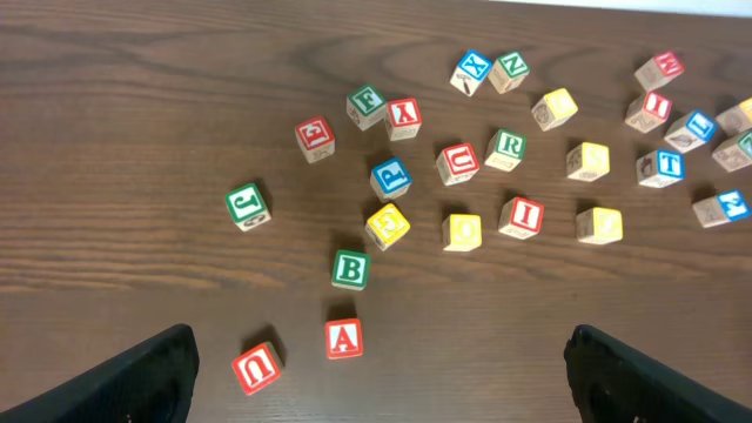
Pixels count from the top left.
From the wrist camera's view, if the gripper slides left, is it moving toward or away from the wooden cube @ (243, 200)? Answer: toward
For 'the gripper does not have the wooden cube @ (243, 200) on its ___ side' to be inaccurate in the camera view, which word goes in the blank, left or right? Answer: left
In a copy of this image mirrored left-to-right, is the green-marked cube @ (350, 262) to the left or right of the yellow-faced cube @ (463, 239)? Answer: right
If the green-marked cube @ (350, 262) should be pushed toward the yellow-faced cube @ (463, 239), do the fingers go on its left or right side in the camera image? Answer: left
